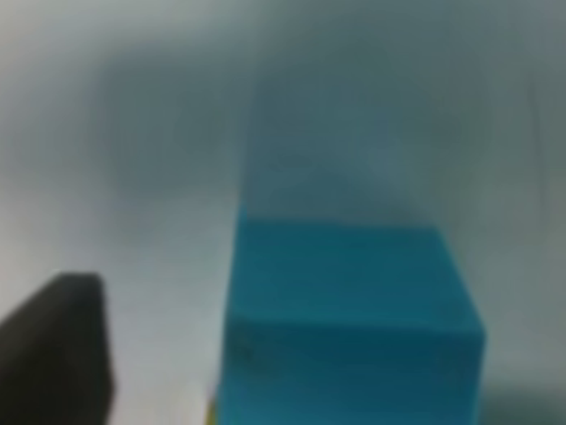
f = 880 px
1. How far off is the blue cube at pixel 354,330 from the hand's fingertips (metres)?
0.007 m, roughly.
